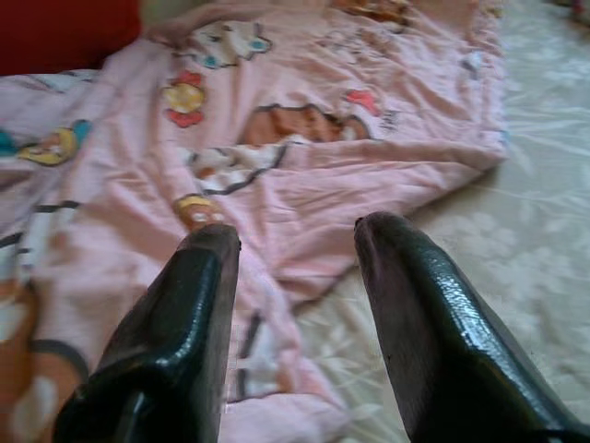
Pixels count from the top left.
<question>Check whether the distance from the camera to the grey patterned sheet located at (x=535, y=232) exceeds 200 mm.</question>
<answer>yes</answer>
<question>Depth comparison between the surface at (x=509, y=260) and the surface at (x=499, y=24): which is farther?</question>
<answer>the surface at (x=499, y=24)</answer>
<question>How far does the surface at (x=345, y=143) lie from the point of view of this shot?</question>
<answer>481 mm</answer>
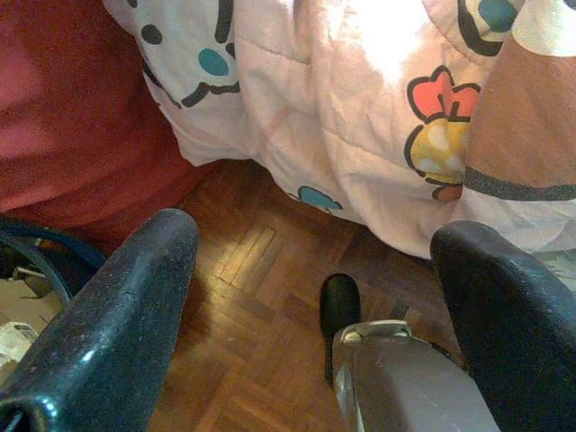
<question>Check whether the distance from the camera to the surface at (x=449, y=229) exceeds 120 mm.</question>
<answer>no</answer>
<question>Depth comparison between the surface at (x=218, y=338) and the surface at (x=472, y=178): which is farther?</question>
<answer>the surface at (x=218, y=338)</answer>
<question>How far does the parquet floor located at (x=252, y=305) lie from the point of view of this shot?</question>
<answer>656 mm</answer>
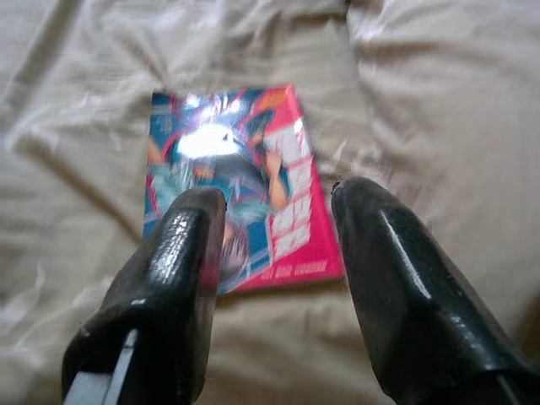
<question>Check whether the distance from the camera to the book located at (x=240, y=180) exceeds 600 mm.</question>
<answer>no</answer>
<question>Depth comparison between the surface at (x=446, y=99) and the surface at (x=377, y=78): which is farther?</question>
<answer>the surface at (x=377, y=78)</answer>
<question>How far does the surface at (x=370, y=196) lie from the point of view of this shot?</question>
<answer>80 mm</answer>
